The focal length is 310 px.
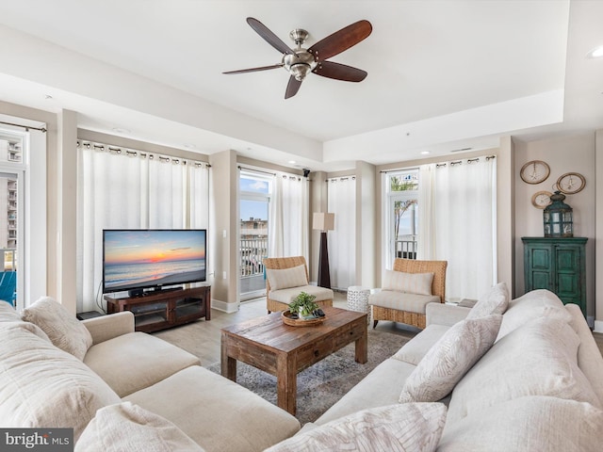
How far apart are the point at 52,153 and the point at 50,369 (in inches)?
119

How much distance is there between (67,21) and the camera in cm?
231

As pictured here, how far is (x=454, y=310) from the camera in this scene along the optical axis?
106 inches

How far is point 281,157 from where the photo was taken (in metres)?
5.16

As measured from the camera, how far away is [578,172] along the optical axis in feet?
13.0

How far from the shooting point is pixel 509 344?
1.25 metres

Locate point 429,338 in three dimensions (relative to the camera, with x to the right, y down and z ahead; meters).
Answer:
(0.95, 0.84, 2.31)

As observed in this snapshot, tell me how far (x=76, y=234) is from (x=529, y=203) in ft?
18.7

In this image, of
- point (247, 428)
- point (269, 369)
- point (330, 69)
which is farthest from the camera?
point (330, 69)

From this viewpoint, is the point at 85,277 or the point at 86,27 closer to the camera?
the point at 86,27

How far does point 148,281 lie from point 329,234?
3.59m

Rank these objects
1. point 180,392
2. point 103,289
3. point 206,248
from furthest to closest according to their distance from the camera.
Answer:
point 206,248, point 103,289, point 180,392

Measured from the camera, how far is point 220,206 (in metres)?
4.79

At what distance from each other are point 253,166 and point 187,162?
1.10 metres

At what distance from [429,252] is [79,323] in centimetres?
467

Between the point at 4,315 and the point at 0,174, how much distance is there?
2129 mm

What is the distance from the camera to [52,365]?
1.02m

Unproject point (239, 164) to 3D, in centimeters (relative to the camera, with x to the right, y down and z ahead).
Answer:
(-99, -99, 498)

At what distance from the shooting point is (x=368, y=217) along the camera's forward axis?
5.59m

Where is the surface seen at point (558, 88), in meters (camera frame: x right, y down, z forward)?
(2.79, -1.49, 3.37)

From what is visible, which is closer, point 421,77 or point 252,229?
point 421,77

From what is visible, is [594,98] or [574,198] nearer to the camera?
[594,98]

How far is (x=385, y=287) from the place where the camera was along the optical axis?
403 cm
